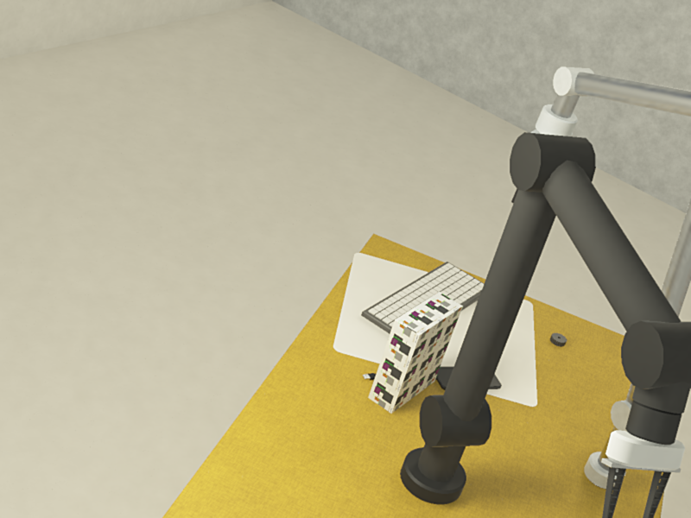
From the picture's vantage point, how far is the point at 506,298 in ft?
5.799

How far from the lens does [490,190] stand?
5091 millimetres

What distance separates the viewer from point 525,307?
260.6cm

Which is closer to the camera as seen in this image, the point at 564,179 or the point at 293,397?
the point at 564,179

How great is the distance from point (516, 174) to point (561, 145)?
0.275 feet

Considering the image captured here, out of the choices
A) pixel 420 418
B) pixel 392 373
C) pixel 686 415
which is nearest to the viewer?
pixel 420 418

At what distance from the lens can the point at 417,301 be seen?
2.477 meters

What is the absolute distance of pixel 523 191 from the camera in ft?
5.553

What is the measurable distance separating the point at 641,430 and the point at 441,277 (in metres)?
1.158

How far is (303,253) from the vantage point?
13.873 ft

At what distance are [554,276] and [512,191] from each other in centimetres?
69.9

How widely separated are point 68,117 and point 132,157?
0.375 m

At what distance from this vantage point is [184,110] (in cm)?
498.9

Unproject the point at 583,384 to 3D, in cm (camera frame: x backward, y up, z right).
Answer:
(-240.0, -27.2, 51.5)

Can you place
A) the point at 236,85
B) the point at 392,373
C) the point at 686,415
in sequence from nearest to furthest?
1. the point at 392,373
2. the point at 686,415
3. the point at 236,85

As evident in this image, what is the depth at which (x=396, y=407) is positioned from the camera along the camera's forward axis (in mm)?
2152

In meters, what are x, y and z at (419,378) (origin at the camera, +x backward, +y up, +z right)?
(-2.180, -0.235, 0.145)

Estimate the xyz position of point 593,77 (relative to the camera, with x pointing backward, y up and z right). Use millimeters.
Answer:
(-2113, 347, 473)

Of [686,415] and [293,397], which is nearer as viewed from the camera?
[293,397]

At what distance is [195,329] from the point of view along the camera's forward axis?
3.664m

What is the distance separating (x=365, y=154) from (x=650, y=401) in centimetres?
370.1

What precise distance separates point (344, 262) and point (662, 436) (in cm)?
283.8
